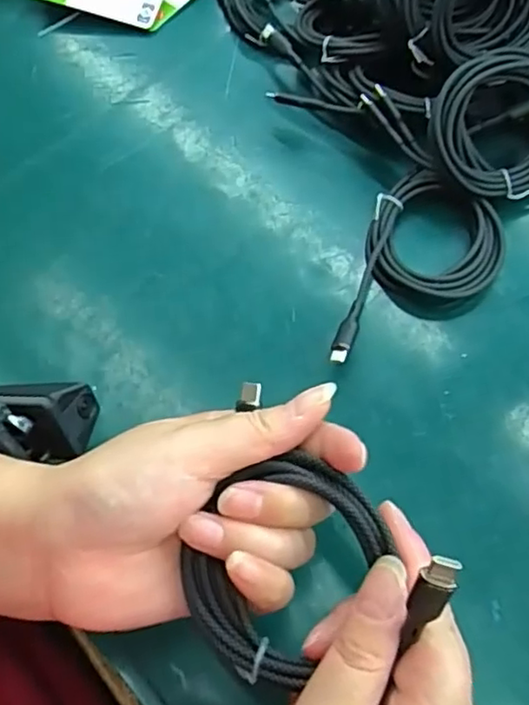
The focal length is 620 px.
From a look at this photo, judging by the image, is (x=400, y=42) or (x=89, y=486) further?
(x=400, y=42)

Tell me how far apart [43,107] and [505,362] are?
0.352m

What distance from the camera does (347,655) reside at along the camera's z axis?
7.92 inches

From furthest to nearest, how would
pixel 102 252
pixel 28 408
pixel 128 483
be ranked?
pixel 102 252 > pixel 28 408 > pixel 128 483

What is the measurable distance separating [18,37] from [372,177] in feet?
0.991

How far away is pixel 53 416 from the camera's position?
0.273 m

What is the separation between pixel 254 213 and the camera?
1.255 feet

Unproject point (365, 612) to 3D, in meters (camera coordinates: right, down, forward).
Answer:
(0.033, 0.085, 0.206)

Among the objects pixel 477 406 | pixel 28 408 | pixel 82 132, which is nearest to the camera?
pixel 28 408

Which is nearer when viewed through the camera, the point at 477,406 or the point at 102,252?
the point at 477,406

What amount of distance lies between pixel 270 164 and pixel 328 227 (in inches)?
2.43

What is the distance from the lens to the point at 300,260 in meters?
0.371

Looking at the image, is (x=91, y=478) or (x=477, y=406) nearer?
(x=91, y=478)

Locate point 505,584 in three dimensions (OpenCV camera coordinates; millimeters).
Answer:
(113, 108, 295)

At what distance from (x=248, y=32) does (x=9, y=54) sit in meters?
0.184

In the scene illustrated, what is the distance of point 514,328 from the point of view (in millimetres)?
349

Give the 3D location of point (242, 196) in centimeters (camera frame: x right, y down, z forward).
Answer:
(-1.4, -9.8, 38.7)

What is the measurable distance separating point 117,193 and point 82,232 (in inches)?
1.33

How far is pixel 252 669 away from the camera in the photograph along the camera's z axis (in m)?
0.223

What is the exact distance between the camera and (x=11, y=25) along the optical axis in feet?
1.584

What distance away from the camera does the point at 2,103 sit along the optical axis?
1.481 feet

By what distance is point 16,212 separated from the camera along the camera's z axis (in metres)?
0.396

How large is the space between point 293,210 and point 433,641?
260 millimetres
